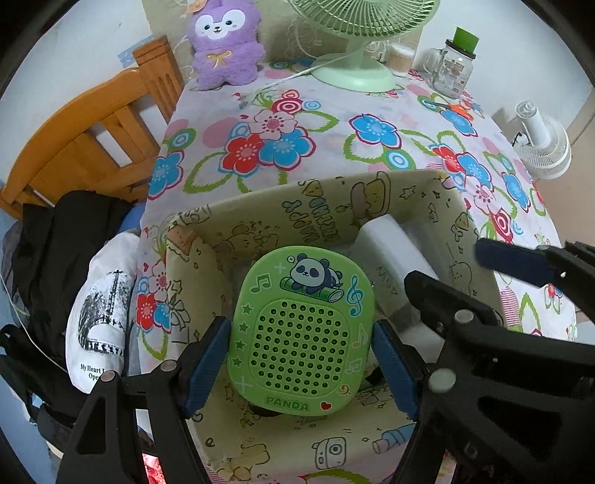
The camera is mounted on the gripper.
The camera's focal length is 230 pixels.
<question>Please tell me the depth of the spot at pixel (381, 117) as seen from the camera.</question>
<answer>It's 293 millimeters away.</answer>
<question>How much distance separates the camera from the spot at pixel (122, 382)?</question>
<answer>Its depth is about 63 millimeters.</answer>
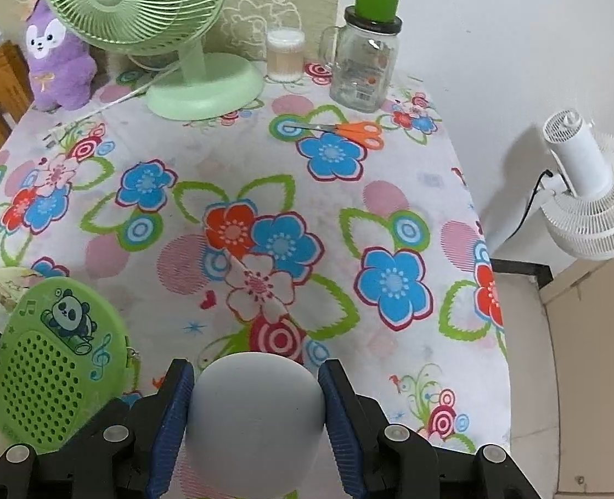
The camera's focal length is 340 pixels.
<question>Please tell me the depth of the spot at pixel (178, 302) as seen from the camera.</question>
<answer>It's 285 millimeters away.</answer>
<question>How much distance separates the camera from the spot at pixel (47, 106)?</question>
<answer>Its depth is about 413 millimeters.</answer>
